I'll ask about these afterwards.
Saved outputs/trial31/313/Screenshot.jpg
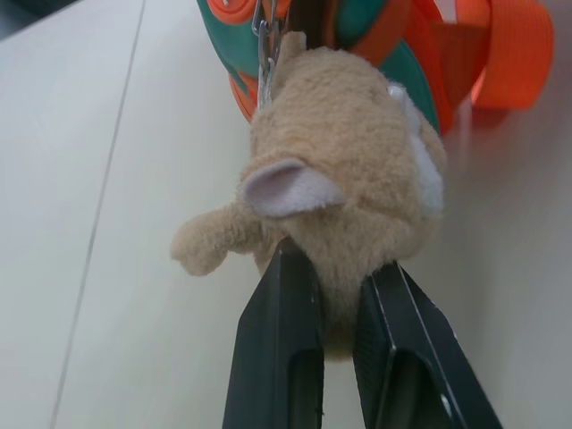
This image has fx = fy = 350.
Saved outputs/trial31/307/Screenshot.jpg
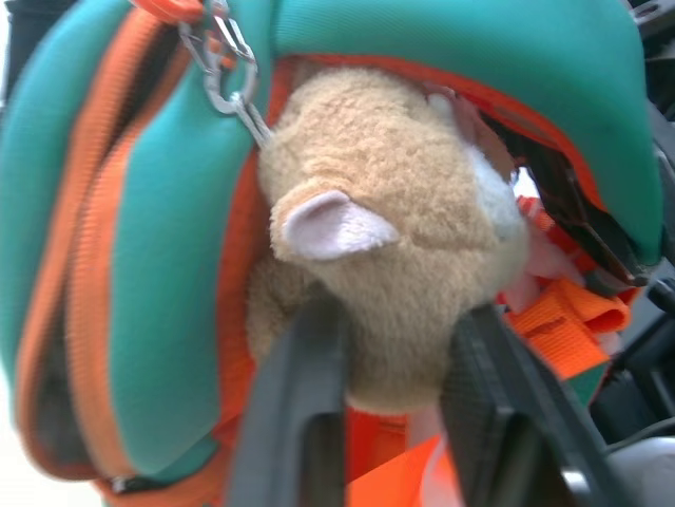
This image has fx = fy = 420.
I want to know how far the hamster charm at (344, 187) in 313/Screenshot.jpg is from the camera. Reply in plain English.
7.2 cm, roughly.
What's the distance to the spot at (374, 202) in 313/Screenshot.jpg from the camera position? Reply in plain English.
It's about 7.2 cm away.
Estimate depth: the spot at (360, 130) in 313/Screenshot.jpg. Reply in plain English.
Its depth is about 7.6 cm.
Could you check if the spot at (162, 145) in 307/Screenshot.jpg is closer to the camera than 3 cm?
No
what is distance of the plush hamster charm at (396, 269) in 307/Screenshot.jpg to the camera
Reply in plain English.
Roughly 7.3 cm from the viewpoint.
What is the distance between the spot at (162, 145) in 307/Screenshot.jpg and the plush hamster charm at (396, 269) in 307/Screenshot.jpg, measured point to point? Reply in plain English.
Approximately 4.7 cm.
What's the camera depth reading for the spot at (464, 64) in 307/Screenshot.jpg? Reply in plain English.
Roughly 8.3 cm from the viewpoint.
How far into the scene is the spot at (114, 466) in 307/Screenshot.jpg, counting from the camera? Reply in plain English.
It's about 8.4 cm away.
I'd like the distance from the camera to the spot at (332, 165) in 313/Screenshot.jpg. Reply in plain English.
Looks like 7.3 cm.
